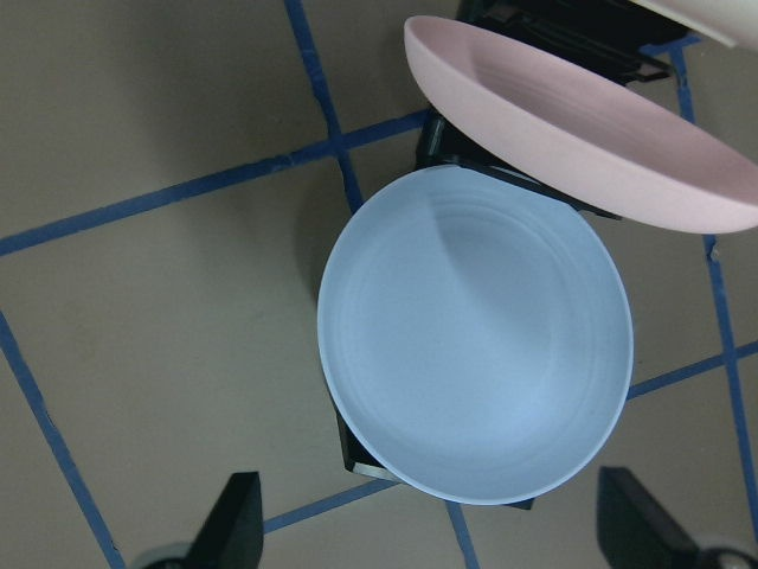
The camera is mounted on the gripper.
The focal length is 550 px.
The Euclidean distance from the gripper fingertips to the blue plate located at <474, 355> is 20.4cm.
